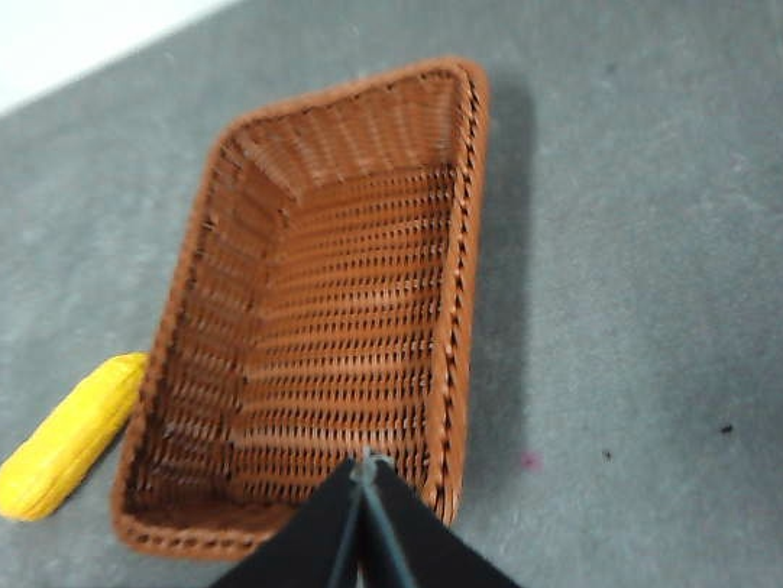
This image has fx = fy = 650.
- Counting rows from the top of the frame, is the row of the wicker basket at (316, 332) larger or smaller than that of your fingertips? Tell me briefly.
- The row number is smaller for the wicker basket at (316, 332).
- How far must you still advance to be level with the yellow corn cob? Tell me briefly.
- Roughly 24.7 centimetres.
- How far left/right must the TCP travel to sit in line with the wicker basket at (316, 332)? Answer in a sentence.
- My estimate is 3.3 centimetres left.
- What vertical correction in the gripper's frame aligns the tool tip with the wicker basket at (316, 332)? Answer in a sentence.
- The gripper should go 6.5 centimetres down.
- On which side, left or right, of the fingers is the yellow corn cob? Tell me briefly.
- Left, I think.
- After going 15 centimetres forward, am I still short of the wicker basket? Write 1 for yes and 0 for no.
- 1
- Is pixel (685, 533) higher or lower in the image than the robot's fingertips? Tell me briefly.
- In the image, pixel (685, 533) appears lower than the robot's fingertips.
